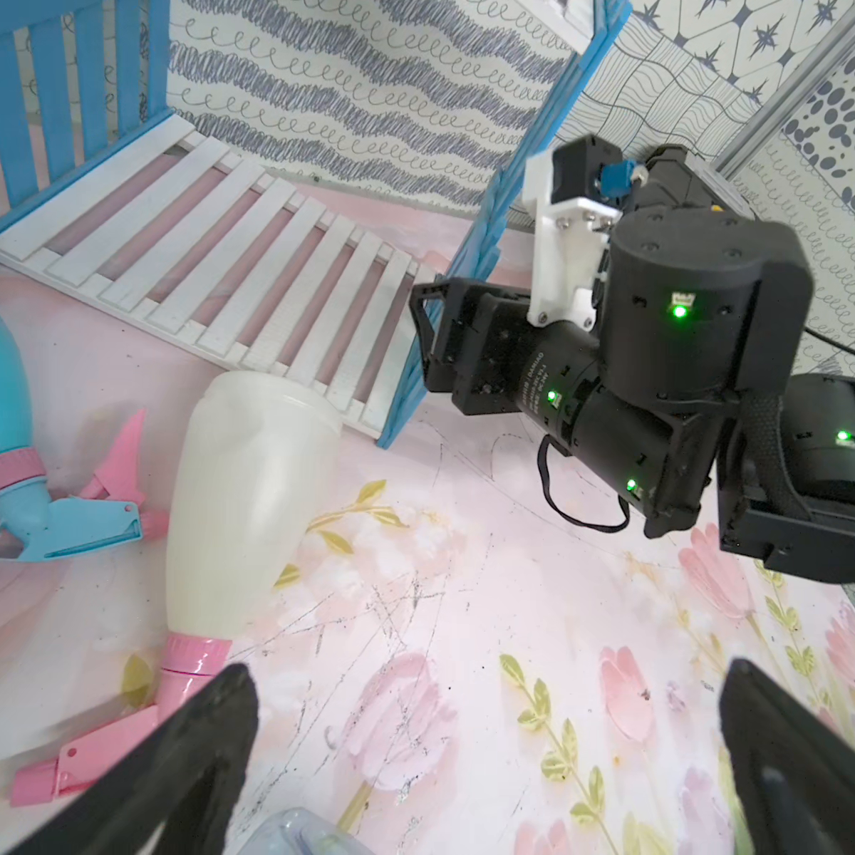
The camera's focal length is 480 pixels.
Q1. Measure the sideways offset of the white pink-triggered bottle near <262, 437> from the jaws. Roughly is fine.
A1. It comes to 0.12 meters to the left.

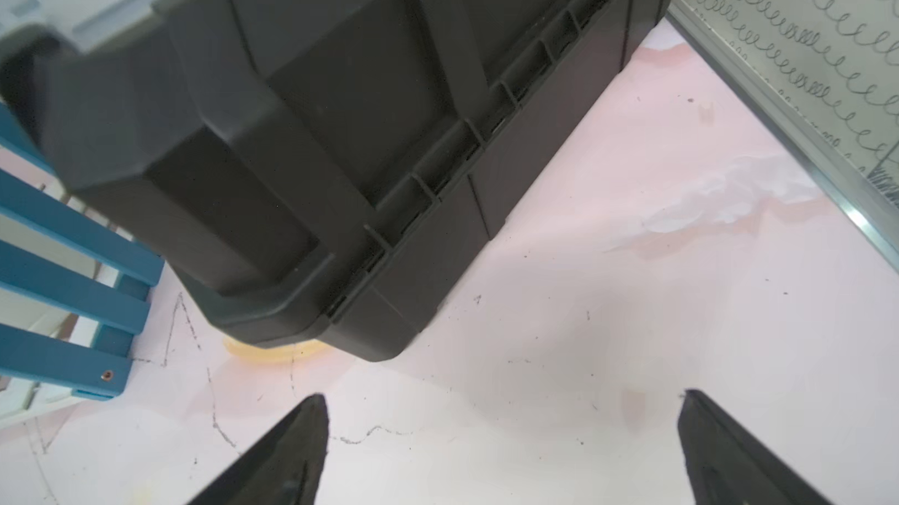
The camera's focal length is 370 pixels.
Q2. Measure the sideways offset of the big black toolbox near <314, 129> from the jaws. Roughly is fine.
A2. It comes to 0.06 meters to the left.

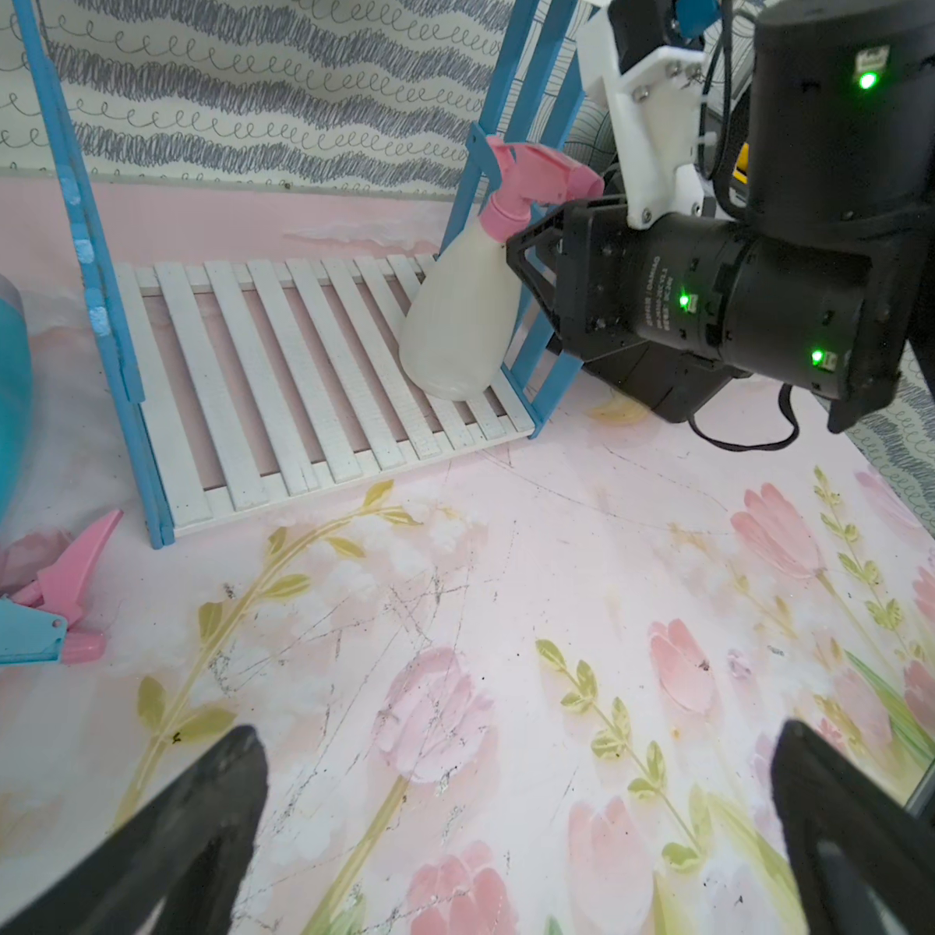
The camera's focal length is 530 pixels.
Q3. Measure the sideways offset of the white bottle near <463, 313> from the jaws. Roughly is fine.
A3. It comes to 0.04 meters to the left.

